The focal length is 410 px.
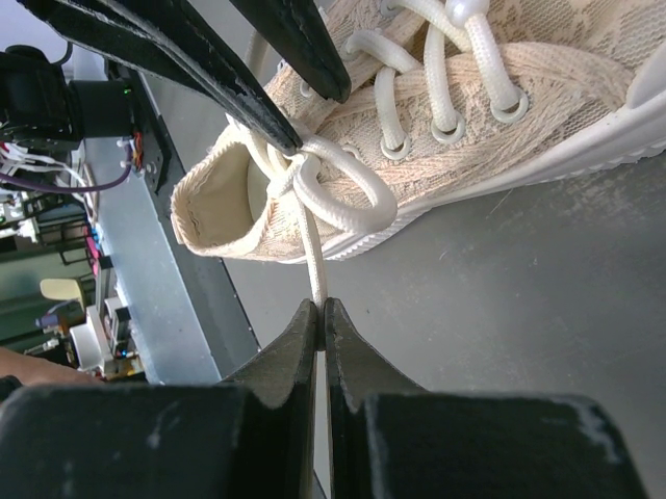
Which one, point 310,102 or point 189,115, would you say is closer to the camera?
point 310,102

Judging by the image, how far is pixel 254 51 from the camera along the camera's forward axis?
13.8 cm

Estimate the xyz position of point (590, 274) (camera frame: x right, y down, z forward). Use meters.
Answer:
(0.089, 0.008, 0.139)

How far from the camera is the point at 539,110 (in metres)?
0.094

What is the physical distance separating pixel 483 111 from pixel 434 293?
0.111 meters

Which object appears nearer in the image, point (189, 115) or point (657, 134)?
point (657, 134)

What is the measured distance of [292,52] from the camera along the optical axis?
0.100 meters

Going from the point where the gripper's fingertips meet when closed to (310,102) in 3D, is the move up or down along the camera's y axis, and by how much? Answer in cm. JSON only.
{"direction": "up", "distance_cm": 6.7}

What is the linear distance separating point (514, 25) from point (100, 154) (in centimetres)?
78.8

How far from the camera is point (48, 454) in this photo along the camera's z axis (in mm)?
31

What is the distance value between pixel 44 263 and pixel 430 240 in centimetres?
573.0

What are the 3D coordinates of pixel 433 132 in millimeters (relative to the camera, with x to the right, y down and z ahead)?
(27, -33, 110)

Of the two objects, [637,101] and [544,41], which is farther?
[544,41]

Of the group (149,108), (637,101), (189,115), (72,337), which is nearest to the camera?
(637,101)

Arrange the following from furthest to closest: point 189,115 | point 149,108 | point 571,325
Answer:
point 149,108
point 189,115
point 571,325

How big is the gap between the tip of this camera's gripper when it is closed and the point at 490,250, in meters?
0.074

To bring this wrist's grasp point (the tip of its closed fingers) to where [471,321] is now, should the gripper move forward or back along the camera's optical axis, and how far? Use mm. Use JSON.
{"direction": "forward", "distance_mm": 35}

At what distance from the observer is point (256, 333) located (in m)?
0.372

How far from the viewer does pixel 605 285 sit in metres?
0.137

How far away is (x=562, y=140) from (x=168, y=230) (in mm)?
482

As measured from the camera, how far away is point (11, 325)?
14.984 ft

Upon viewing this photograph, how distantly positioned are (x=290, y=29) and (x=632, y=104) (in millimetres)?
75

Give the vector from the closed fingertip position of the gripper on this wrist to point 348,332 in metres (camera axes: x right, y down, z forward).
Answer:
(0.008, 0.001, -0.039)

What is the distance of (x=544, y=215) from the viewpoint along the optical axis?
0.147 meters

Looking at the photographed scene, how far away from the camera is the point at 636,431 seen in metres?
0.139

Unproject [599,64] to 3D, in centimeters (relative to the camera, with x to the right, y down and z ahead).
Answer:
(5.5, -3.9, 8.3)

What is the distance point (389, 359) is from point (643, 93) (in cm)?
18.2
